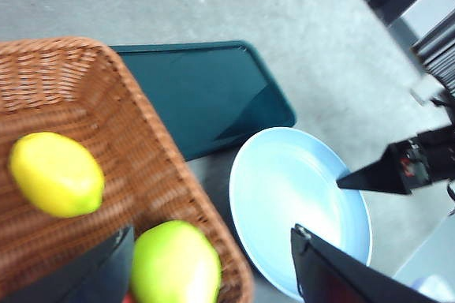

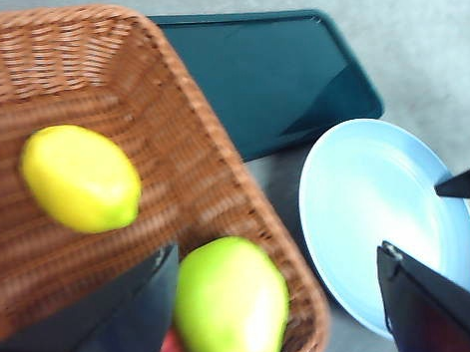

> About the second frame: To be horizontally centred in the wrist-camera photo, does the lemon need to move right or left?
right
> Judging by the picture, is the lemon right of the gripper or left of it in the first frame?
left
